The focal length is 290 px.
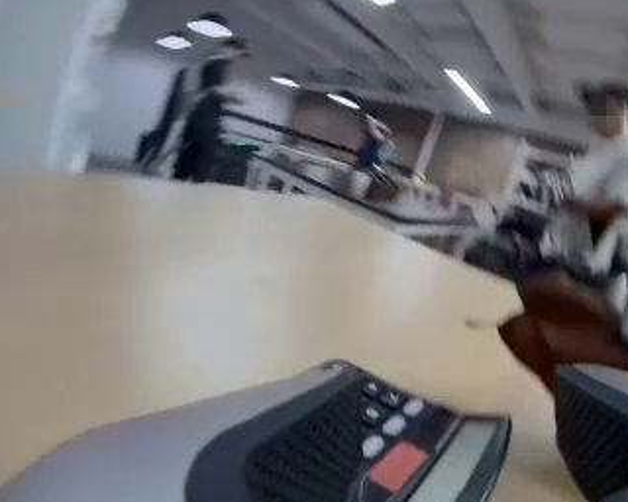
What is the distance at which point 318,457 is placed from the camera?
0.248 ft

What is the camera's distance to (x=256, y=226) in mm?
556

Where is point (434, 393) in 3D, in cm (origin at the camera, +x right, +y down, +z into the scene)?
(8.7, 11.8, 21.4)

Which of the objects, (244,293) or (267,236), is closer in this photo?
(244,293)

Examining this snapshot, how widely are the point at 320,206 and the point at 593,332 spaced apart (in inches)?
29.31

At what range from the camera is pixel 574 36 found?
68.23 inches

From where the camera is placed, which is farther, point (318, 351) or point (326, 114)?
point (326, 114)

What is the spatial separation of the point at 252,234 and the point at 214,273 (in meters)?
0.159

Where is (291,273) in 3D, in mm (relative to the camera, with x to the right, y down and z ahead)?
(-29, 29, 403)

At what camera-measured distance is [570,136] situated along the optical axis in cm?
293.5

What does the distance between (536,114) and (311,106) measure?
385.9 cm

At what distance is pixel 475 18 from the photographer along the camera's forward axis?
2.055 m

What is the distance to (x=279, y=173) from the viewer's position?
1.588 m

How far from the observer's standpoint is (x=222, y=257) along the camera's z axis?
40.7 centimetres

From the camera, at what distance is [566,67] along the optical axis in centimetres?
230.0

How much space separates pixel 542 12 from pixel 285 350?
353.6cm

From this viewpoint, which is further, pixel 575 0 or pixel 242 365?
pixel 575 0

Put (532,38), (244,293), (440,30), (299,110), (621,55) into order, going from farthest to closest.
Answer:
(299,110) → (440,30) → (532,38) → (621,55) → (244,293)

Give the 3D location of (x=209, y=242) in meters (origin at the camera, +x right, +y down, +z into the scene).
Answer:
(-0.147, -0.011, 0.446)

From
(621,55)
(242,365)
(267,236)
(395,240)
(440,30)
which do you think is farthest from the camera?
(440,30)

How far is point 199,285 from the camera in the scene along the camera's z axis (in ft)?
1.091

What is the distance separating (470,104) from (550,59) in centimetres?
155.2

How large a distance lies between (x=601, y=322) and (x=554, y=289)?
4.5 centimetres
